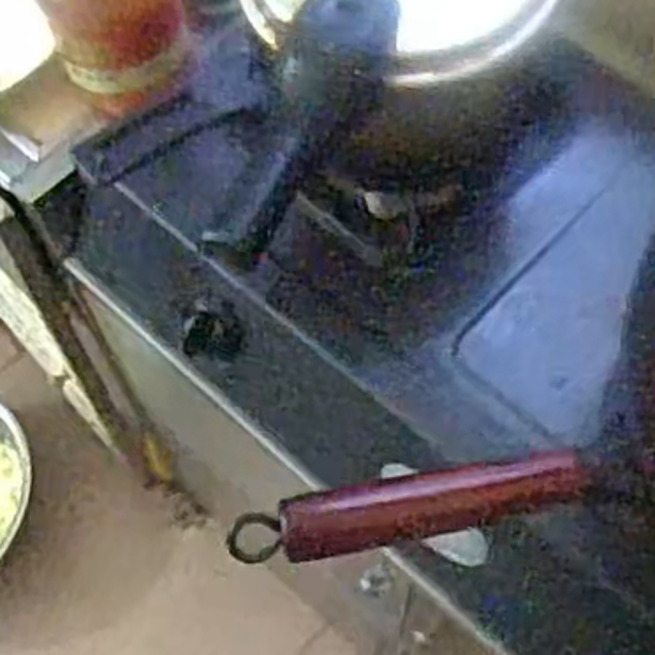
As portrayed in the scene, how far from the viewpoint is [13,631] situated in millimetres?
1541

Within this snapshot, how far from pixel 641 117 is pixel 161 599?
98.5cm

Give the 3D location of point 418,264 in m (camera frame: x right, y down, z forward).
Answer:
(0.067, -0.046, 0.803)

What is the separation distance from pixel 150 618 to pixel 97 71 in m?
0.890

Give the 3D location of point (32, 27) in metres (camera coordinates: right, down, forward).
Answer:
(-0.252, -0.258, 0.962)

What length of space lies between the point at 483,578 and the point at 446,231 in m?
0.250

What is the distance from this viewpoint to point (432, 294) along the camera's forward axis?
807 mm

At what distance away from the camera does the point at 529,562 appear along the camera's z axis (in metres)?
0.718

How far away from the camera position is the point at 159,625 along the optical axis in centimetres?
150.7

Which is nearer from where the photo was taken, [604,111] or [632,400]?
[632,400]

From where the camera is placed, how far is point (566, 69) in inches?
31.76

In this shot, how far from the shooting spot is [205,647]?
1.492m

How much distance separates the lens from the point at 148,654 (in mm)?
1504

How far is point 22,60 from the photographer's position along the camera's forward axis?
0.924m

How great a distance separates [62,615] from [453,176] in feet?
3.274

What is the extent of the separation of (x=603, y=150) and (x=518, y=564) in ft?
1.029

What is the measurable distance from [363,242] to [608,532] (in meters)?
0.262

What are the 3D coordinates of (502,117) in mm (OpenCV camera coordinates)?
(129, -154, 804)

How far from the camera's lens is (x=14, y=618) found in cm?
154.0
